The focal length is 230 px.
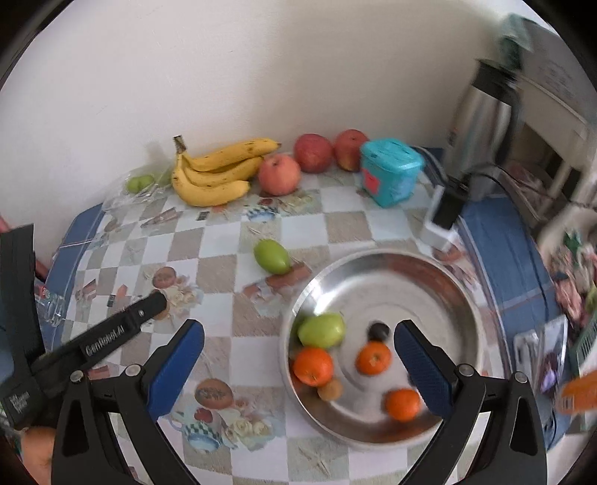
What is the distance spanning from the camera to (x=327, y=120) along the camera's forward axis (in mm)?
412

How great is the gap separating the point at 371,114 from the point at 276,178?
0.261m

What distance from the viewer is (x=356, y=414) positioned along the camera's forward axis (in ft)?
0.662

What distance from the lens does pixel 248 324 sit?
277mm

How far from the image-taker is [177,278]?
32.8cm

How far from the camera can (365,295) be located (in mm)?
278

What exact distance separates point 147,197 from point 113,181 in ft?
0.864

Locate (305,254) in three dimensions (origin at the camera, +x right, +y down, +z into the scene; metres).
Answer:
(0.012, -0.003, 0.322)

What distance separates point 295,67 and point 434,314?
46.9 centimetres

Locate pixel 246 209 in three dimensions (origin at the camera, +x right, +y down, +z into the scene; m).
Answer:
(-0.088, -0.081, 0.383)

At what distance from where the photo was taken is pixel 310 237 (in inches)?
13.26

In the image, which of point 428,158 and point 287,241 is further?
point 428,158

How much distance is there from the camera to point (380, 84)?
0.340 meters

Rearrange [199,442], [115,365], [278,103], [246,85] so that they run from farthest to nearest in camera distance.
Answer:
[278,103] → [246,85] → [115,365] → [199,442]

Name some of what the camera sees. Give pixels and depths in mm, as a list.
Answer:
- round steel bowl (466,298): 220 mm

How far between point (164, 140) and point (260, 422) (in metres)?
0.572

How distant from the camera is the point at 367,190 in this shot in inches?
14.53

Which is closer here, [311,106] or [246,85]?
[246,85]
